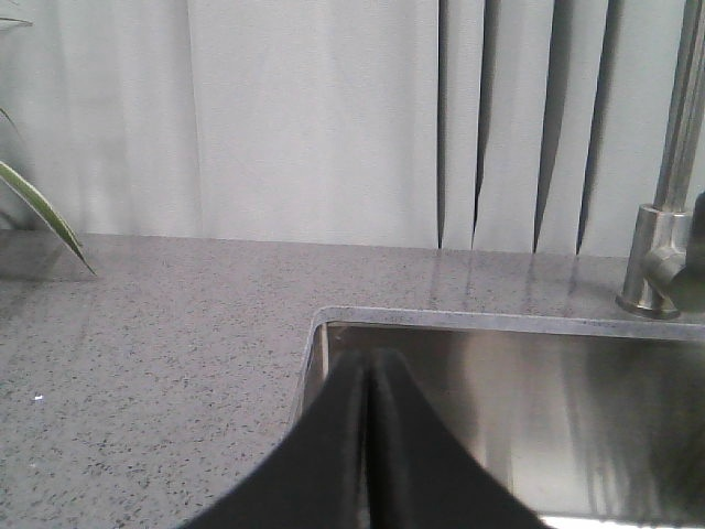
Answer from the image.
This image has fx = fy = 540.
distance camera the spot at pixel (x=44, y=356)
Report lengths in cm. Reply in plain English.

Depth: 37.9 centimetres.

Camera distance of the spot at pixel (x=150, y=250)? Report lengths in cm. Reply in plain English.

Estimated at 58.5 centimetres.

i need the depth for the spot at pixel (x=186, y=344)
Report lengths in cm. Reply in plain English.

That's 39.7 centimetres.

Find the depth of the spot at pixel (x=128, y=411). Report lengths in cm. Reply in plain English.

32.2 centimetres, roughly.

